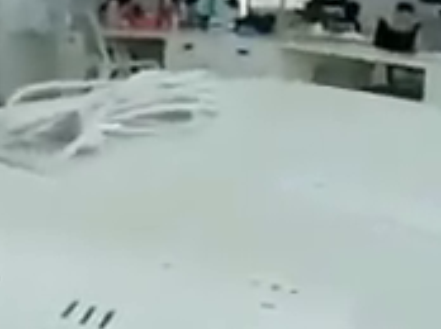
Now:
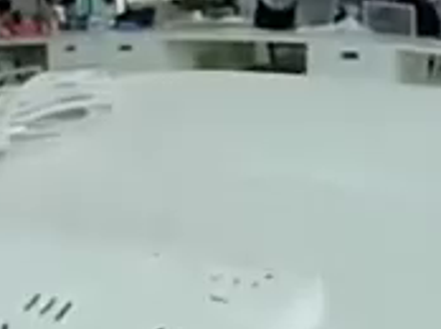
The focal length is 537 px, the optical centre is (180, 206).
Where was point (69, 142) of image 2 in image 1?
[163, 145]
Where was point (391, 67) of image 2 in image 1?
out of view
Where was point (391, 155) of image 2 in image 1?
out of view
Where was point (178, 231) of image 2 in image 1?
[258, 263]
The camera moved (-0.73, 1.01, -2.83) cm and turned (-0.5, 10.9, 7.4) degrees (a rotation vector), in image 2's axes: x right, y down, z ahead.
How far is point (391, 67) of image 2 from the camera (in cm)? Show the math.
In image 1: out of view, so can't triangulate
Depth by eye ≈ 208.4 cm
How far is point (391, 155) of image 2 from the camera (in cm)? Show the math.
In image 1: out of view, so can't triangulate
Depth by eye ≈ 41.1 cm
